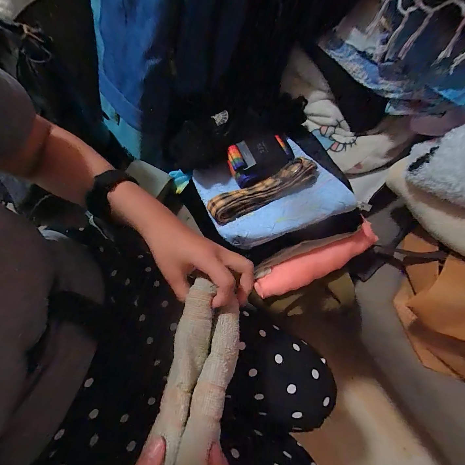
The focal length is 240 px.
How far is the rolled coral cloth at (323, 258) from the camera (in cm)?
37.4
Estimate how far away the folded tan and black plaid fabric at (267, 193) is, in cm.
37.1
